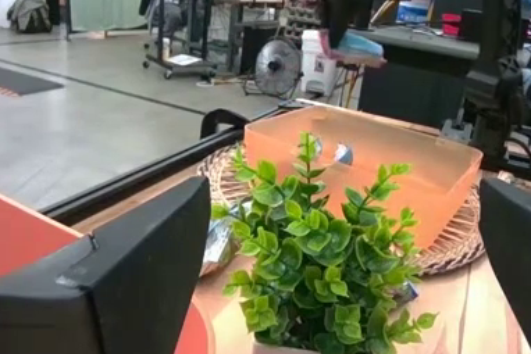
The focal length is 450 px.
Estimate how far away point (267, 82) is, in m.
3.89
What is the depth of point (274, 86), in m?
3.88
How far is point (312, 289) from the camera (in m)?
0.23
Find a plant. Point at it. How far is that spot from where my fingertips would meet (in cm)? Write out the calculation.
Where the fingertips would meet: at (345, 196), depth ~ 11.0 cm
Plant: at (330, 272), depth ~ 21.6 cm
Forward = object depth - fingertip depth = 21.6 - 11.0 = 10.6 cm
Right of the fingertips ~ 0.2 cm
Down from the fingertips ~ 5.5 cm
Total distance = sqrt(forward**2 + right**2 + down**2) = sqrt(10.6**2 + 0.2**2 + 5.5**2) = 11.9 cm
